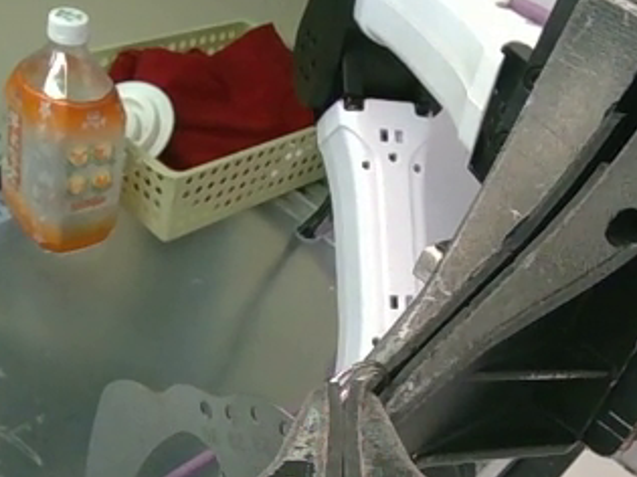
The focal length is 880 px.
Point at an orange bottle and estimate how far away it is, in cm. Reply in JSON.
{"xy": [63, 134], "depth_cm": 67.2}
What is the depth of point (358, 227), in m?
0.529
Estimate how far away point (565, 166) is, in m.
0.189
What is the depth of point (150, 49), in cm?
88.5
